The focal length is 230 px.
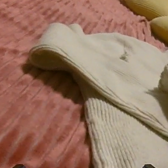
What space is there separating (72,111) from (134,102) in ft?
0.214

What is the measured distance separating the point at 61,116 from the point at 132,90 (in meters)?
0.092

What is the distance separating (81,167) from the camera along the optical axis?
0.170m

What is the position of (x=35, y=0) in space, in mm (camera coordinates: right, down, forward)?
(-92, -163, 420)

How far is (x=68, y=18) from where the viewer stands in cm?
41.5

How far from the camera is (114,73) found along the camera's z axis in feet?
0.903

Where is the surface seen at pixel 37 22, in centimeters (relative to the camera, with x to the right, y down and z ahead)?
(-7.2, -9.8, 35.3)

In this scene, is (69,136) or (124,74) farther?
(124,74)

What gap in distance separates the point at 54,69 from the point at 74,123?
7.4cm

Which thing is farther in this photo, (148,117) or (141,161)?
(148,117)

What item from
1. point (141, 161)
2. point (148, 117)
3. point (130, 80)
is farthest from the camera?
point (130, 80)

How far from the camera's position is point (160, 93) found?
0.271m

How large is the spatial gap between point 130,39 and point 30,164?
311 mm

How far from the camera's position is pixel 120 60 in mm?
316

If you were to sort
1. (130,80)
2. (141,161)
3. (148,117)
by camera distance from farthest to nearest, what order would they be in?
(130,80) > (148,117) > (141,161)

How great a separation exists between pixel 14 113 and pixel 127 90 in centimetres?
12.5

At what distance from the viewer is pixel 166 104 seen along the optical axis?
0.258m

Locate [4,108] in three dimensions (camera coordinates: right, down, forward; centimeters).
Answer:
(-6.8, 2.0, 19.0)

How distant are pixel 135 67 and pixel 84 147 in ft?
0.544

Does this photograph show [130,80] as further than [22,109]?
Yes

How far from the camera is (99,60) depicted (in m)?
0.283

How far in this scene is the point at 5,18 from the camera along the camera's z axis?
322 millimetres

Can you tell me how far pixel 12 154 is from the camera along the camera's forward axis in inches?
6.33
